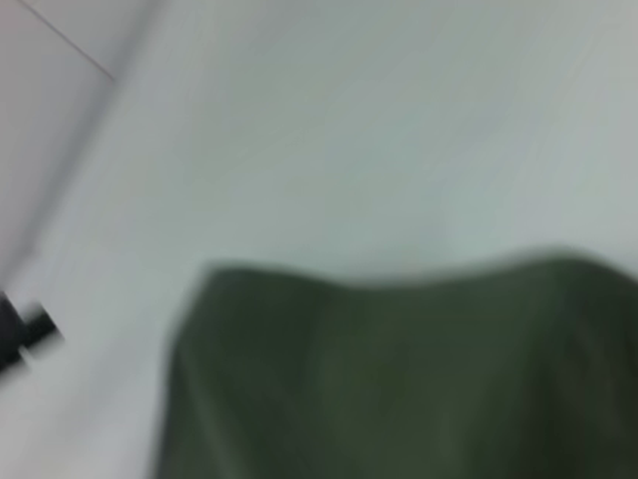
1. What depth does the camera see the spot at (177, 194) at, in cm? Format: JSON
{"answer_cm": 76.3}
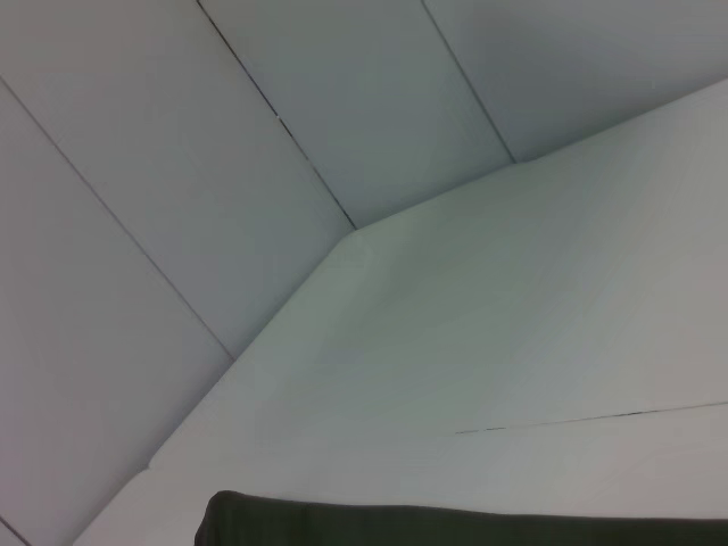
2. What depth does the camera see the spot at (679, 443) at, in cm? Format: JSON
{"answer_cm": 42.0}
